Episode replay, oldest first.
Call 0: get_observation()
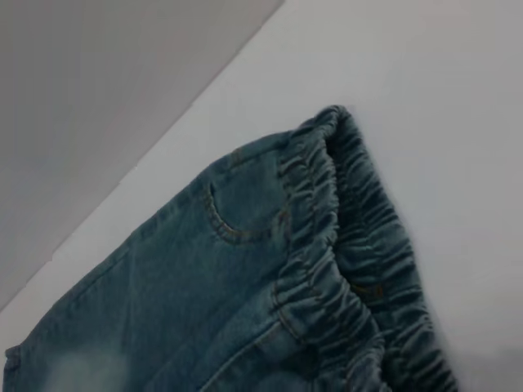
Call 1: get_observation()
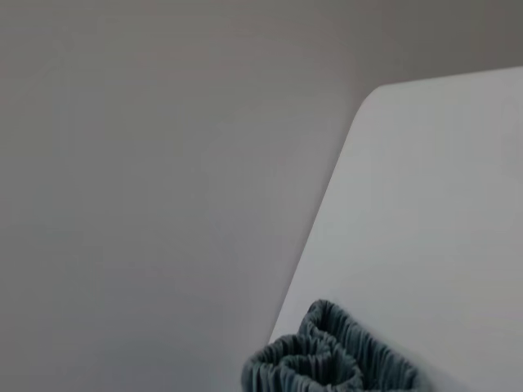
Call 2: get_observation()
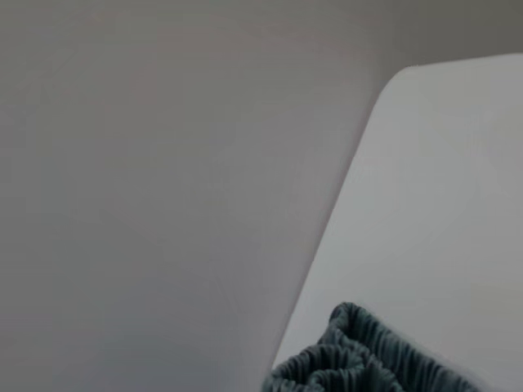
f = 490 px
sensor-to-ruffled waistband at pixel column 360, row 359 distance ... 26 centimeters
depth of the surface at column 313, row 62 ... 37 centimeters
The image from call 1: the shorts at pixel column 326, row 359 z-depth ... 28 centimeters
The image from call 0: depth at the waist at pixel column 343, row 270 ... 27 centimeters
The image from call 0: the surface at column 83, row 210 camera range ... 56 centimeters
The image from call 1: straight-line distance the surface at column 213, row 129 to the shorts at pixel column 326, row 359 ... 20 centimeters
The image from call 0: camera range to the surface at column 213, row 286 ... 35 centimeters
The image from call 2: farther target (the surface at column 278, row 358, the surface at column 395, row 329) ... The surface at column 278, row 358
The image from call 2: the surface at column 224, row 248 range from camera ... 37 centimeters
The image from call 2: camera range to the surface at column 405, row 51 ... 37 centimeters
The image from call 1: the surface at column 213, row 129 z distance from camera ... 39 centimeters
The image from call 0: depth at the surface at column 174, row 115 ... 49 centimeters
